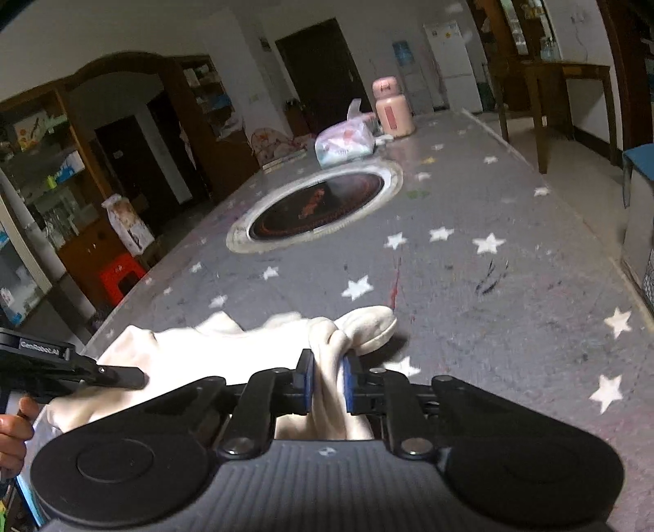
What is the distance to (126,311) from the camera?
434 millimetres

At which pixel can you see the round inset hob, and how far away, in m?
(316, 202), 0.488 m

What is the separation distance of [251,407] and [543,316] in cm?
18.6

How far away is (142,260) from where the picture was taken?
6.325 ft

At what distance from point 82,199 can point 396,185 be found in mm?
2578

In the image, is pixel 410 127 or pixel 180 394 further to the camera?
pixel 410 127

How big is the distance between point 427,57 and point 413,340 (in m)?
4.79

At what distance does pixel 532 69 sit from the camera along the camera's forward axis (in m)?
1.21

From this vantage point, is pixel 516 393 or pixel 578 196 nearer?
pixel 516 393

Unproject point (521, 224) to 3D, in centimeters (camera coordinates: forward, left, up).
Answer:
(24.4, -18.6, 5.6)

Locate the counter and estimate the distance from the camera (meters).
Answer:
[510,286], 0.194 meters

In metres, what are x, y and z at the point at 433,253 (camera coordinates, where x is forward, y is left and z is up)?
(0.261, -0.096, 0.027)

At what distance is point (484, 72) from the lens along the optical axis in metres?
3.12

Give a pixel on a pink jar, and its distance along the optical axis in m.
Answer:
[390, 109], 0.620 m

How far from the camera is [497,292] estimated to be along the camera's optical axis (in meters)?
0.20

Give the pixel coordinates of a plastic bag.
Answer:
(346,143)

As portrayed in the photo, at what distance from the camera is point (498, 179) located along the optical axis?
0.33 metres

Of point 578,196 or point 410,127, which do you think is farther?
point 578,196

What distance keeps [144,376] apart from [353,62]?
496.9 centimetres

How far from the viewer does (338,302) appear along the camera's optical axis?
0.26m

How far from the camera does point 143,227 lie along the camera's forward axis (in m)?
1.99
